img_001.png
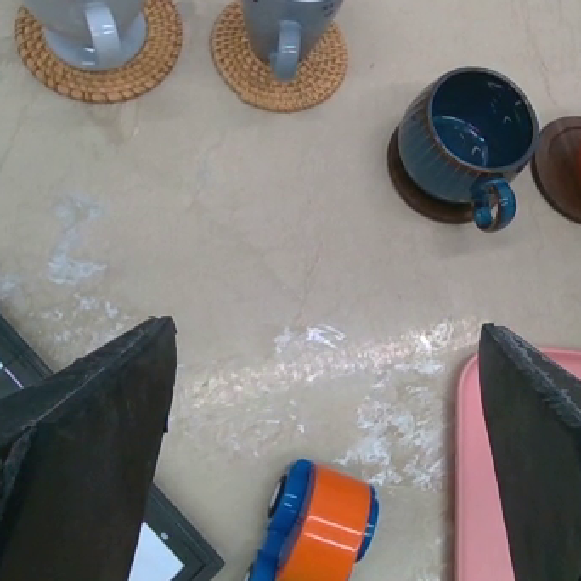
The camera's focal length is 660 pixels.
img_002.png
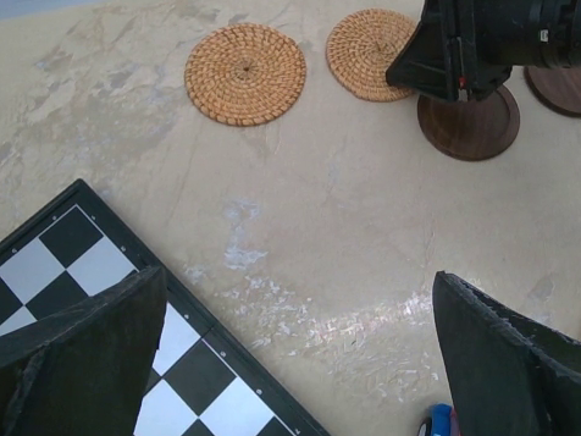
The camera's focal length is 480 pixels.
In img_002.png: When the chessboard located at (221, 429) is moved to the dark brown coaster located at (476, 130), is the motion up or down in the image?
up
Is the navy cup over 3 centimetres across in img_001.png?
Yes.
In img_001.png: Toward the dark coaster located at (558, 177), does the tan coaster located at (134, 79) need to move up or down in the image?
down
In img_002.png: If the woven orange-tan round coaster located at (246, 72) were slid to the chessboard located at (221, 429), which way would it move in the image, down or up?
down
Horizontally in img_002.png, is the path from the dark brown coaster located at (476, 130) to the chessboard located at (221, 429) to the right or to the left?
left
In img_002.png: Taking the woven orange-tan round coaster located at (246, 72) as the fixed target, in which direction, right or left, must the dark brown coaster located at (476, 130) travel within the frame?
left
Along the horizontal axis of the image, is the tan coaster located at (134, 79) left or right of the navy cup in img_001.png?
left
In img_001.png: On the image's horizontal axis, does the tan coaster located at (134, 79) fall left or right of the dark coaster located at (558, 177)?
left
